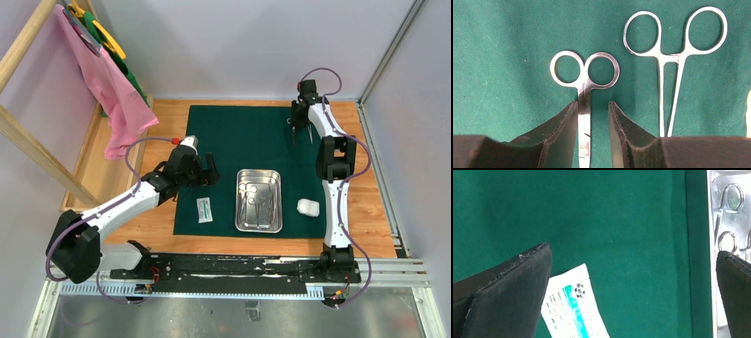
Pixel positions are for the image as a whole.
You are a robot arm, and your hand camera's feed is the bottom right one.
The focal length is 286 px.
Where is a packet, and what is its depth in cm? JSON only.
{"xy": [577, 330], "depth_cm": 24.6}
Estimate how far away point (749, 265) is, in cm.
11.6
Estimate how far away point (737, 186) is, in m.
0.308
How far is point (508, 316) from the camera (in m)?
0.101
